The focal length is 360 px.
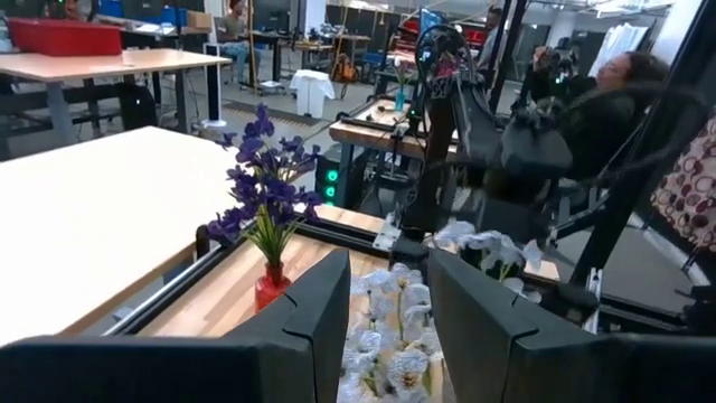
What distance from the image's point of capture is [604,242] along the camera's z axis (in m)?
0.708

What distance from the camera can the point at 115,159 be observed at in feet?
3.793

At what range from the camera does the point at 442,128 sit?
0.660m

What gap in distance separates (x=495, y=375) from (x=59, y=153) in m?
1.458

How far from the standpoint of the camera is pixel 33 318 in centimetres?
57.7

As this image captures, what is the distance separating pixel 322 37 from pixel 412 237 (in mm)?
5095

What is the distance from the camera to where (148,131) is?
1.425 m

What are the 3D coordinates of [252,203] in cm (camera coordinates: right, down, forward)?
(-14.6, -0.2, 48.7)

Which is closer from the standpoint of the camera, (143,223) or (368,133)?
(143,223)

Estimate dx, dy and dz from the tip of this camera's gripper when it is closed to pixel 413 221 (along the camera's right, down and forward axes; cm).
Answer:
(10.8, 1.7, 70.1)

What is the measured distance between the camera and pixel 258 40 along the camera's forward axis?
5152mm

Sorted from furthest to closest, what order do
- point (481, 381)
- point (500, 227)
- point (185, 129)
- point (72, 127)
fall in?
1. point (185, 129)
2. point (72, 127)
3. point (500, 227)
4. point (481, 381)

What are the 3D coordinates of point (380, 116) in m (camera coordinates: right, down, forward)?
(0.124, -0.539, 2.223)

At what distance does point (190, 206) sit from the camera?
0.958 meters

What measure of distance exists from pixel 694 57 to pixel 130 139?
156.4cm

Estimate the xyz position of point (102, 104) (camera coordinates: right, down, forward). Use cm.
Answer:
(-240.1, -93.2, 333.2)

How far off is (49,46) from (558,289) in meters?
3.306

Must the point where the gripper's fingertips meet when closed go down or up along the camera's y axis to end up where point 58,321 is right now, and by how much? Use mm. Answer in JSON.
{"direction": "down", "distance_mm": 170}

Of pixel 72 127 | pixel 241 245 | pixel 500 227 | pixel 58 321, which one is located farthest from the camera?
pixel 72 127

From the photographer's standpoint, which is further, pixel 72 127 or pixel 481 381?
pixel 72 127

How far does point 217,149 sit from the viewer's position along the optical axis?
4.445 feet

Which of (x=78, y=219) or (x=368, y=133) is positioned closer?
(x=78, y=219)

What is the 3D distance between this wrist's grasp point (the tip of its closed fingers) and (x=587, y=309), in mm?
284

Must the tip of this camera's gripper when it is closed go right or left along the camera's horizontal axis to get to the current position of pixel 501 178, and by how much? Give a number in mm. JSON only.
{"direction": "right", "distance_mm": 125}

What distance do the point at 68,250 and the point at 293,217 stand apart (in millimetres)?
570

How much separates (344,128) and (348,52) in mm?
3759

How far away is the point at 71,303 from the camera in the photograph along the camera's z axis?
2.018 feet
